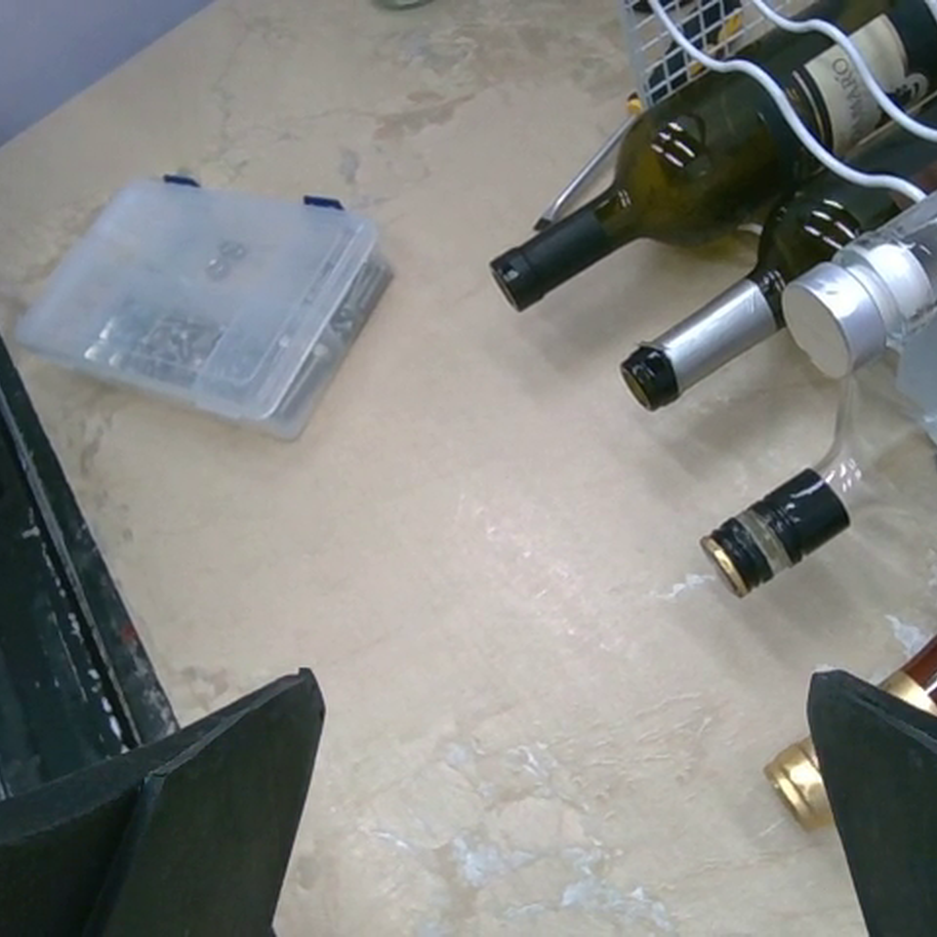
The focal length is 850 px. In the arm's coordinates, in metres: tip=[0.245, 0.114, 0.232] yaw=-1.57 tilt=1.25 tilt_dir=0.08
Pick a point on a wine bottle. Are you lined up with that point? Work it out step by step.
Wine bottle: at (715, 157)
Going straight down, the gripper lands at: (696, 832)
Error right in the image ≈ 0.039 m
Error up in the image ≈ 0.294 m
Image right, in the arm's axes = (cos(yaw), sin(yaw)) = (cos(-1.57), sin(-1.57)) = (0.001, -1.000)
Image up, in the arm's axes = (-sin(yaw), cos(yaw)) = (1.000, 0.001)
Move = error right × image right + error up × image up = 0.039 × (0.001, -1.000) + 0.294 × (1.000, 0.001) = (0.294, -0.039) m
Target = tip + move = (0.245, 0.114) + (0.294, -0.039) = (0.539, 0.075) m
Length of the move = √(0.294² + (-0.039)²) = 0.297 m
Lined up (within 0.02 m)? 0.297 ≥ 0.02, so no
